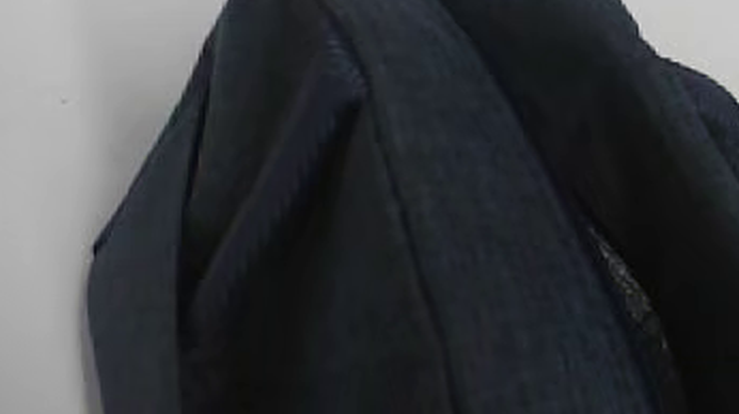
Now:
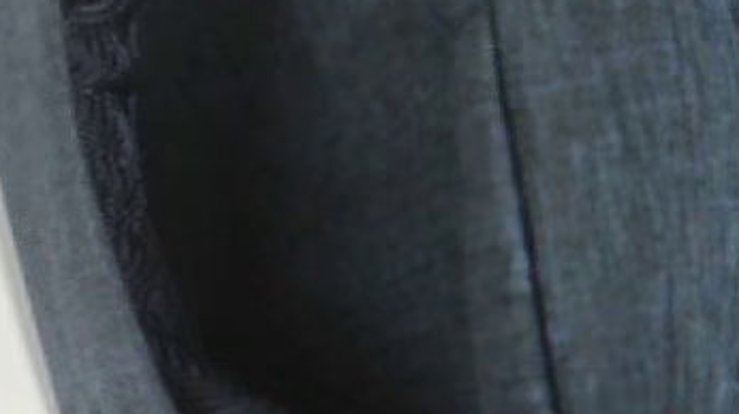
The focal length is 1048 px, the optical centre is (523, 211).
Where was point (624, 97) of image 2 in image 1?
[543, 356]
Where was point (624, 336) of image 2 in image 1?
out of view
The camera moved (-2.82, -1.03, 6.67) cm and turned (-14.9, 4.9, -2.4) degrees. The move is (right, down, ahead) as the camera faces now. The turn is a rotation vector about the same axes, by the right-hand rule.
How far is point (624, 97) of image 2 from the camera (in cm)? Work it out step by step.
Same point in image 1: (543, 356)
Lens distortion: small
Corrected for the turn = (543, 356) rotated by (14.9, -4.9, 2.4) degrees = (452, 81)
Disparity in x = 452 − 624 = -172 px
Pixels from centre = 452 − 523 = -71 px
Depth = (focal length × move right − pixels from centre × move ahead) ÷ disparity = (1048 × (-2.82) − (-71) × 6.67) ÷ (-172) = (-2955.36 − (-473.57)) ÷ (-172) = -2481.79 ÷ (-172) = 14.4 cm
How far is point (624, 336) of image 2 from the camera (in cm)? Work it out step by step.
Same point in image 1: out of view, so can't triangulate
Estimated depth ≈ 14.1 cm
